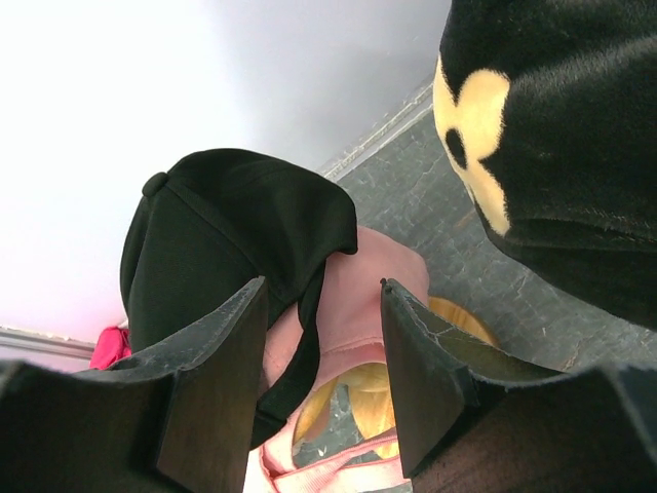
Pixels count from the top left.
(1) Given the gripper's current pointing direction, how far ahead of the fingertips is the pink hat near (350, 303) in inches? Leave out the unit.
Solution: 0.9
(2) L/R offset to the pink hat near (350, 303) from the tips in inches?
Solution: 0.5 to the right
(3) Is the gripper going to be short of the black hat near (233, 216) even after moving 2 inches in the direction it points? Reply YES or NO.
Solution: YES
(4) Figure out whether the black hat near (233, 216) lies left or right of the hand.
Solution: left
